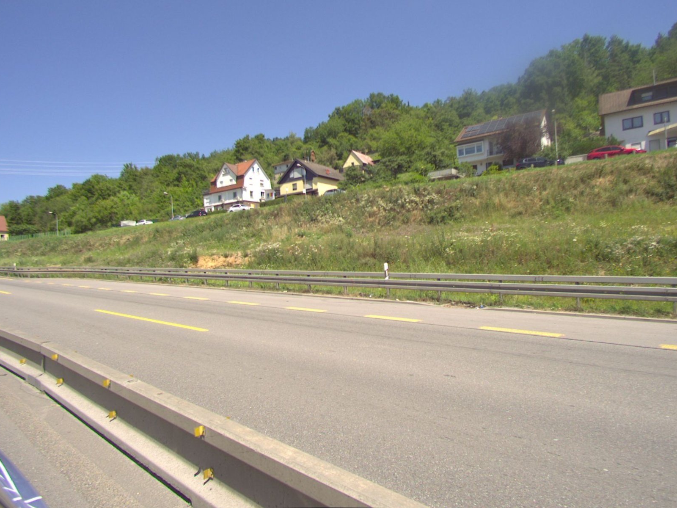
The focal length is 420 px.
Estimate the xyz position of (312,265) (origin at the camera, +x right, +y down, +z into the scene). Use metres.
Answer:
(-1.46, 0.61, 23.23)

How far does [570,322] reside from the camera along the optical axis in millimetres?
9360

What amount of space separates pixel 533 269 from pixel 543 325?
7175 millimetres

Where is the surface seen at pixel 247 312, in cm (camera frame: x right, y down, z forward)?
(-258, 161, 1194)

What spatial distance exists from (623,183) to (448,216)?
1258 centimetres

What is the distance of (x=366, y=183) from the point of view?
75867 millimetres

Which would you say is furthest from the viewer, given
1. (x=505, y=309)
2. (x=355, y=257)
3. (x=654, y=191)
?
(x=654, y=191)

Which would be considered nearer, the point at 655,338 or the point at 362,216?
the point at 655,338

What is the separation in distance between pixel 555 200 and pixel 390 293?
70.7 ft

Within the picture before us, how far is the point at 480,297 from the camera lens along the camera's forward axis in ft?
48.3

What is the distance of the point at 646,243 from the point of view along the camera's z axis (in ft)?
47.1

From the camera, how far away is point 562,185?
110 feet

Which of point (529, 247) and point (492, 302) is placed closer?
point (492, 302)

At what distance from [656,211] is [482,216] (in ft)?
37.1

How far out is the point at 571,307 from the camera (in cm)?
1107

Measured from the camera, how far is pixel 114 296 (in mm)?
18095

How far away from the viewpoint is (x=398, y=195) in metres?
41.0

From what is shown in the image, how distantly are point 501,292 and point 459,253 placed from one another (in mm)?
6195

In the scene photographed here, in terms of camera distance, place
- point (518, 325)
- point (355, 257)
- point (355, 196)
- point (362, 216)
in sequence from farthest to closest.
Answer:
point (355, 196), point (362, 216), point (355, 257), point (518, 325)

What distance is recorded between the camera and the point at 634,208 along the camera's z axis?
28313 mm

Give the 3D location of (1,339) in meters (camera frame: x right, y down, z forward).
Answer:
(-4.93, 1.21, 6.11)

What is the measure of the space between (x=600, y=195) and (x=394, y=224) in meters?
15.5

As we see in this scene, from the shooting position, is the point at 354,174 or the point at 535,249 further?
the point at 354,174
